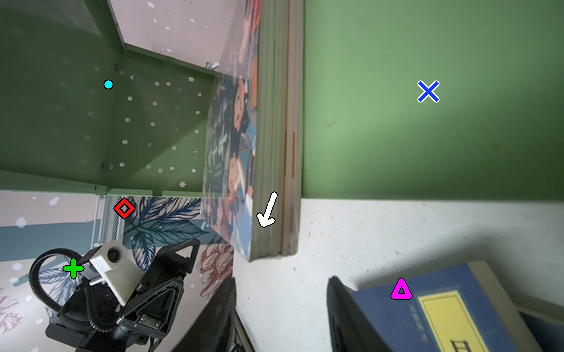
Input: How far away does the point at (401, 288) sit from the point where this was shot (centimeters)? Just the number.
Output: 15.7
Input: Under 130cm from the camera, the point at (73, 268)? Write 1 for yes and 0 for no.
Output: 1
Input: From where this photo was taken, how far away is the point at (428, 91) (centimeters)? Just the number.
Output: 5.4
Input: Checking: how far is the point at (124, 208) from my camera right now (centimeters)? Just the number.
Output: 57.5
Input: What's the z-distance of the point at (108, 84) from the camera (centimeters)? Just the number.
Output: 27.2
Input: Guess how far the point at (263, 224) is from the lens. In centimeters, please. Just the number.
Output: 9.5
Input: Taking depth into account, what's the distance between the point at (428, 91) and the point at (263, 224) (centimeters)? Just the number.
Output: 7.7
